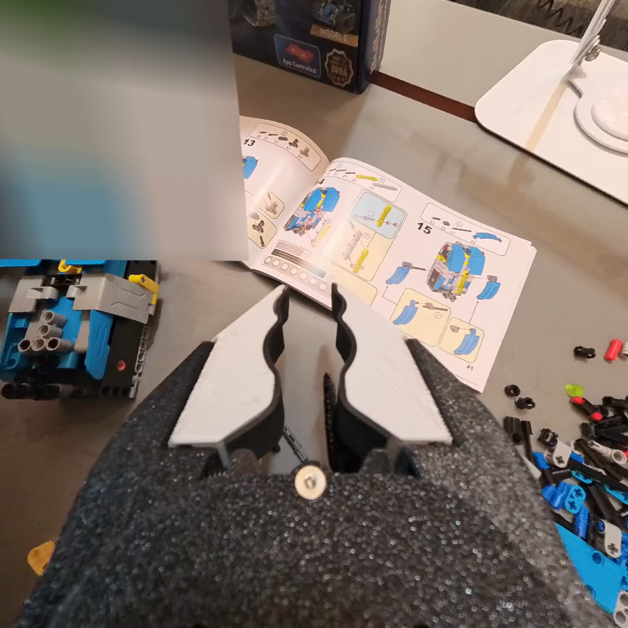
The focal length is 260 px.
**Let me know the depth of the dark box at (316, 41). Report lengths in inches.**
9.8

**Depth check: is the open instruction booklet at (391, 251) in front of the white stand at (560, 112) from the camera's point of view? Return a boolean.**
true

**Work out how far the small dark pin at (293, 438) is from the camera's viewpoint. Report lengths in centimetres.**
16.8

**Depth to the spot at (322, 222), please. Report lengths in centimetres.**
20.8

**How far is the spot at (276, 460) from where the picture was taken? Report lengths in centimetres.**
16.6

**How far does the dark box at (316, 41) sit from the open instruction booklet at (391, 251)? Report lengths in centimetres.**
22.2

